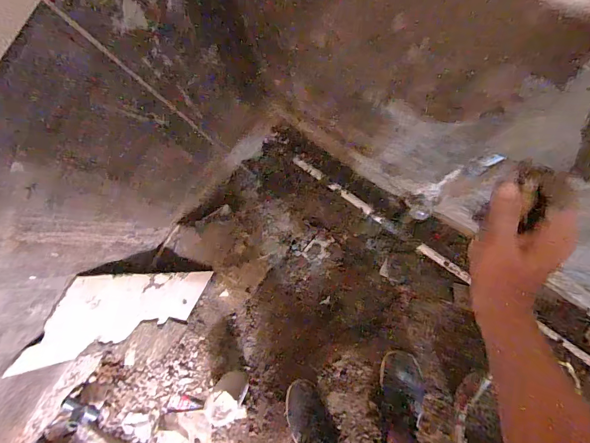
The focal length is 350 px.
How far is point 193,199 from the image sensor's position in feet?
2.961

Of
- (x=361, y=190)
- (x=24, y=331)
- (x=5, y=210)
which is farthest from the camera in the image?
(x=361, y=190)

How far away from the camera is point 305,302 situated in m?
1.238

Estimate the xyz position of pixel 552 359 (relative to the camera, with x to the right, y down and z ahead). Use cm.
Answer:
(70.2, 37.8, 99.3)

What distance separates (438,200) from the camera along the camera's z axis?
1.036 metres

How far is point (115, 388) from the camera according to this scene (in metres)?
1.015

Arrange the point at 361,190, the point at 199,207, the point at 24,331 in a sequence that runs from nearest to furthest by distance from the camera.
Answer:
the point at 24,331 < the point at 199,207 < the point at 361,190

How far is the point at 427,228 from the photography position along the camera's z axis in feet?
3.559

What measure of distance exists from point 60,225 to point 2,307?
14.9 cm

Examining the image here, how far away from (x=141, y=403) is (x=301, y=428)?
47.7cm

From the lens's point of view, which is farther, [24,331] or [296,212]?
[296,212]

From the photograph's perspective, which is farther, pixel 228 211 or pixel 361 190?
pixel 361 190

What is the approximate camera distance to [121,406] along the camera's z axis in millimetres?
1015

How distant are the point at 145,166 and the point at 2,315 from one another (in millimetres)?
326

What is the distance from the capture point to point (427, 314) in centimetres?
109.5

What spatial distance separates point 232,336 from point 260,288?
7.41 inches

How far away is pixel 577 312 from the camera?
1069 mm

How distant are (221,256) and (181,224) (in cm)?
18.1

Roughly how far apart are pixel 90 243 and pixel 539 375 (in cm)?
116.6

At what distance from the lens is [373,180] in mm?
1107

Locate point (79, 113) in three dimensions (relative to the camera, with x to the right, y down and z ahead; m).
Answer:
(-0.285, -0.143, 0.457)

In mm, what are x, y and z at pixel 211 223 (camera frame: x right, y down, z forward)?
(-240, 5, 1000)

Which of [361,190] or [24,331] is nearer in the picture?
[24,331]
